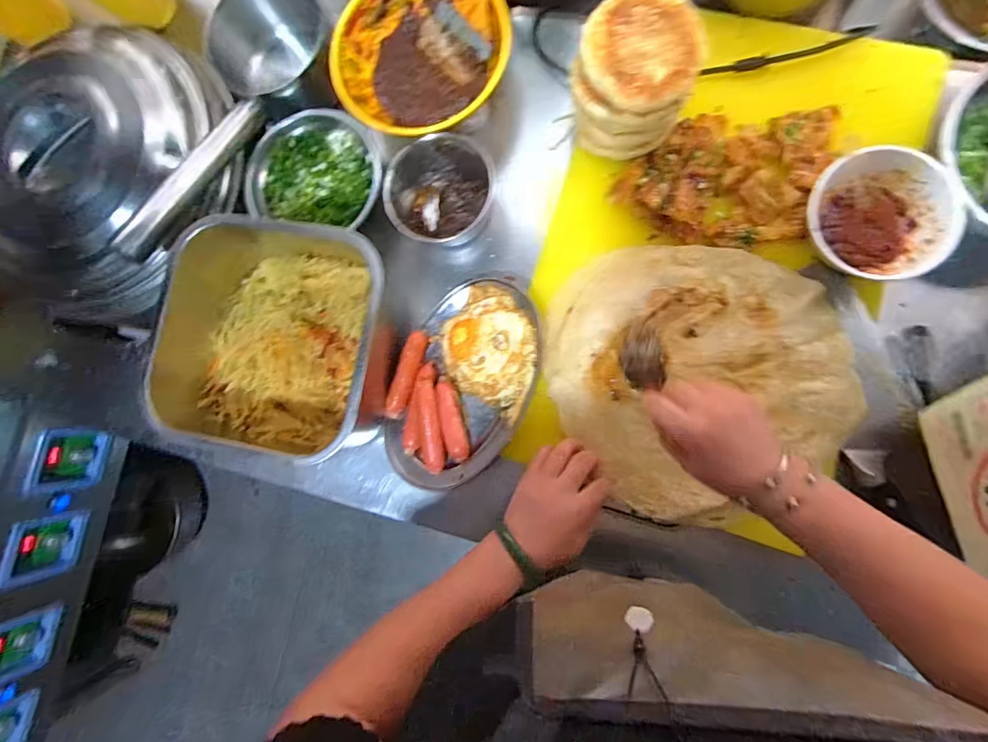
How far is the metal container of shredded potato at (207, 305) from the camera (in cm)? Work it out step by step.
Edge pixels: (154, 335), (393, 335)
Actual size ≈ 26.2 cm
Apparent size = 393 - 154 = 239 px
Focal length ≈ 490 px
Distance from the camera = focal length × actual size / apparent size = 490 × 26.2 / 239 = 53.7 cm
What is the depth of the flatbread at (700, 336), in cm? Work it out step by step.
Edge pixels: (547, 385), (862, 385)
Actual size ≈ 33.1 cm
Apparent size = 862 - 547 = 315 px
Distance from the camera = focal length × actual size / apparent size = 490 × 33.1 / 315 = 51.5 cm
